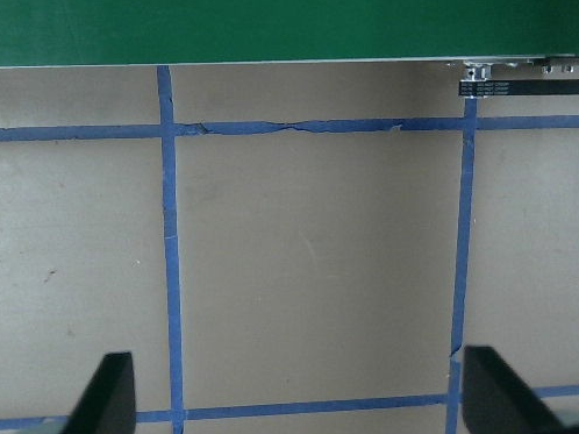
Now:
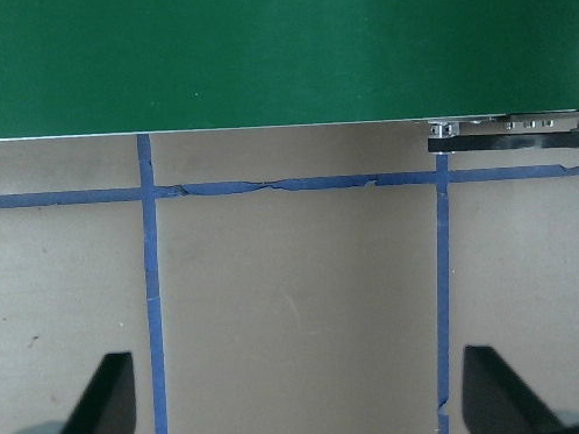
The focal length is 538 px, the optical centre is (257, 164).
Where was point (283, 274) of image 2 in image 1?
[302, 217]
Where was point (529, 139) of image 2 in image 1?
[565, 85]
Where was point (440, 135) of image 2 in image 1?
[472, 78]
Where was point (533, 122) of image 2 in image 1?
[571, 67]
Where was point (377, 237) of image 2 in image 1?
[399, 184]
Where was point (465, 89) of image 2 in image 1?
[504, 28]
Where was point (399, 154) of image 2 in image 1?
[426, 98]
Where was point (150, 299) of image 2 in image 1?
[168, 238]
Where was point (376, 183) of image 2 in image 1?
[401, 127]
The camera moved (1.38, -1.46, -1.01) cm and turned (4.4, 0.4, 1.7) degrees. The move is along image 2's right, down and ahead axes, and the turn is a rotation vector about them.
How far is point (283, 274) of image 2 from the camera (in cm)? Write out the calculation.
Same point in image 1: (302, 217)
Lens distortion: small
Without the rotation = (302, 217) rotated by (-4.4, -0.4, -1.7) degrees = (301, 258)
Parallax in x = 301 − 283 = 18 px
Pixels from centre = 301 − 257 = 44 px
Depth = (focal length × move right − pixels from centre × move ahead) / parallax = (538 × 1.38 − 44 × (-1.01)) / 18 = (742.44 − (-44.44)) / 18 = 786.88 / 18 = 43.7 cm
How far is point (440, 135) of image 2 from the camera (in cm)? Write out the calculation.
Same point in image 1: (472, 78)
Lens distortion: small
Without the rotation = (472, 78) rotated by (-4.4, -0.4, -1.7) degrees = (464, 114)
Parallax in x = 464 − 440 = 24 px
Pixels from centre = 464 − 257 = 207 px
Depth = (focal length × move right − pixels from centre × move ahead) / parallax = (538 × 1.38 − 207 × (-1.01)) / 24 = (742.44 − (-209.07)) / 24 = 951.51 / 24 = 39.6 cm
